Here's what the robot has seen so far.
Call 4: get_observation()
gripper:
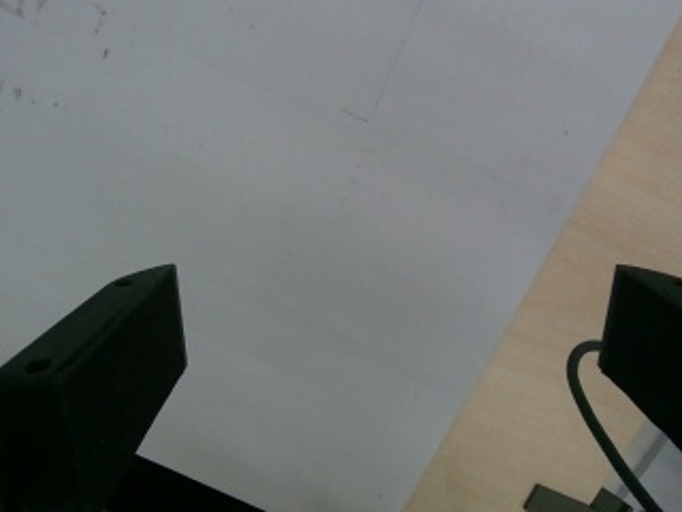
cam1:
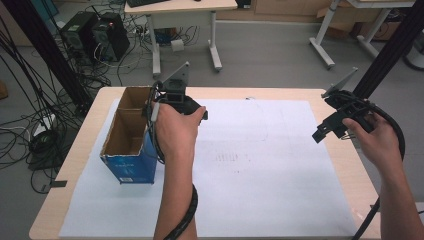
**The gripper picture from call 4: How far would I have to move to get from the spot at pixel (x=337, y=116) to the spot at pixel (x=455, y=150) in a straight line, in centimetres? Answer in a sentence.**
A straight line from the spot at pixel (x=337, y=116) to the spot at pixel (x=455, y=150) would be 7.6 cm long.

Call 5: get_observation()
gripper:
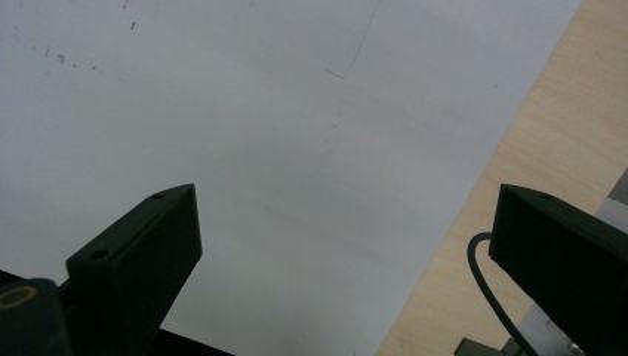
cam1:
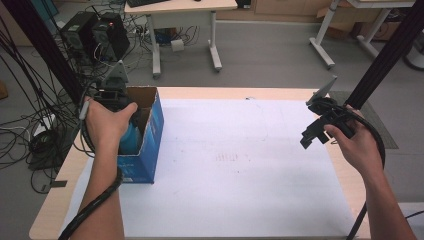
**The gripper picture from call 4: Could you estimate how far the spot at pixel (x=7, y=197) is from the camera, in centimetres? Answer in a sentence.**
The spot at pixel (x=7, y=197) lies at roughly 30.8 cm from the camera.

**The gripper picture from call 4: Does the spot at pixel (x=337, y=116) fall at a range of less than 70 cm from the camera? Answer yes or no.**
yes

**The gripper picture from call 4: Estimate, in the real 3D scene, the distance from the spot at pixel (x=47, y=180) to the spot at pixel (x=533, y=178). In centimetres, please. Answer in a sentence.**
distance from the spot at pixel (x=47, y=180) to the spot at pixel (x=533, y=178) is roughly 31.5 cm

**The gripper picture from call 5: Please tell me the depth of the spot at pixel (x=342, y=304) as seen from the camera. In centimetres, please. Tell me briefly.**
The depth of the spot at pixel (x=342, y=304) is 31.0 cm.

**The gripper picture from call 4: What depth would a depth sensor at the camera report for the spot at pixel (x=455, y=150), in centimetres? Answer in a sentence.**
The spot at pixel (x=455, y=150) lies at roughly 28.9 cm from the camera.

